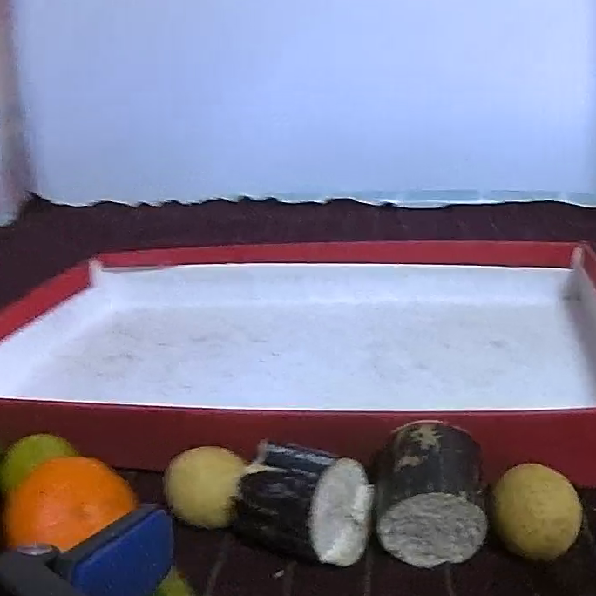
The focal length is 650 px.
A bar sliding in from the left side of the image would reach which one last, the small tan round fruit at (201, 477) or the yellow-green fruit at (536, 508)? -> The yellow-green fruit.
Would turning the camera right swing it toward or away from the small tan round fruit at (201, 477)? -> Away from.
